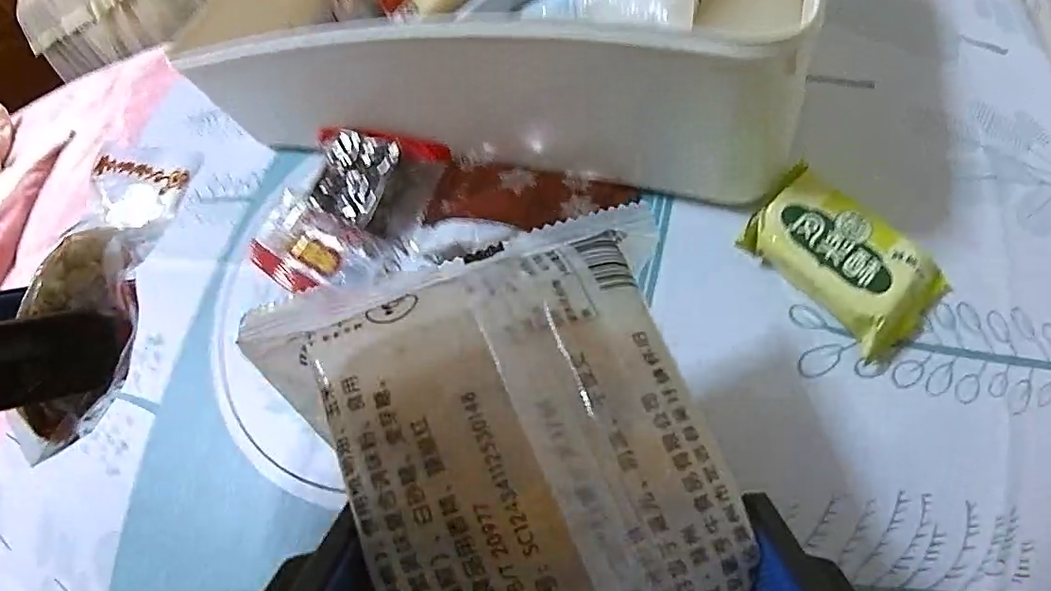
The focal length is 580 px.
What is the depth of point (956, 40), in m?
0.222
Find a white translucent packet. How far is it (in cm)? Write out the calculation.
Pixel: (518, 452)
Endpoints: (361, 540), (709, 432)
Span in the image = sqrt((709 - 361)**2 + (540 - 432)**2) = 364 px
Actual span ~ 6.4 cm
Distance from the camera = focal length * actual span / span in the image = 580 * 6.4 / 364 = 10.2 cm
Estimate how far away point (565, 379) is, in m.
0.102
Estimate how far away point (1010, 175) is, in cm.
18.8
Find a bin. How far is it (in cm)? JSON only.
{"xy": [511, 102], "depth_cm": 19.1}
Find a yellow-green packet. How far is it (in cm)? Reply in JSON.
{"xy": [845, 255], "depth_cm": 17.5}
